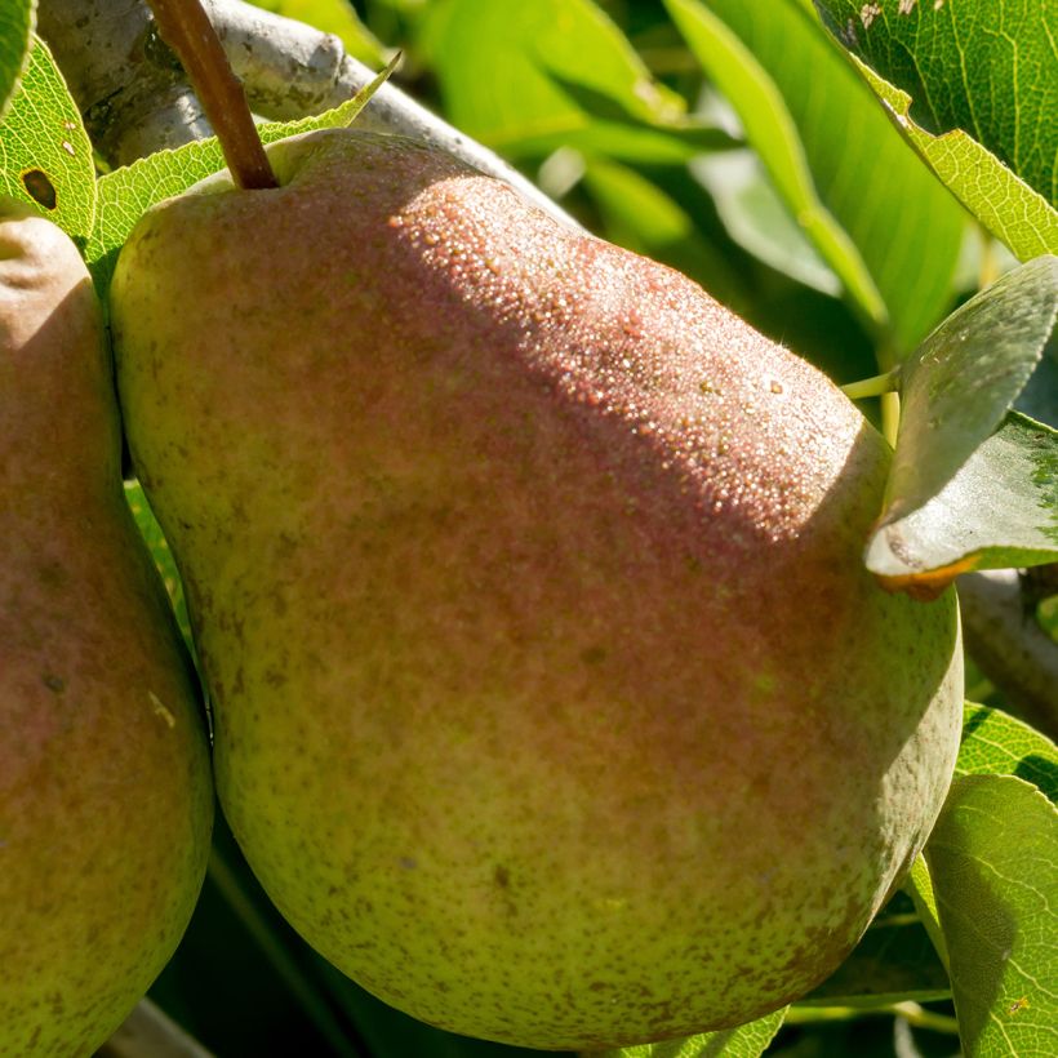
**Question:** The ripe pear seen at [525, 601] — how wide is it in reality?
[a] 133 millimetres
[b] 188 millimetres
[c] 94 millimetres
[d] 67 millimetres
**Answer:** d

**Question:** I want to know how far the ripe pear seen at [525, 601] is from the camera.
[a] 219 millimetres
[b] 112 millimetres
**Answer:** a

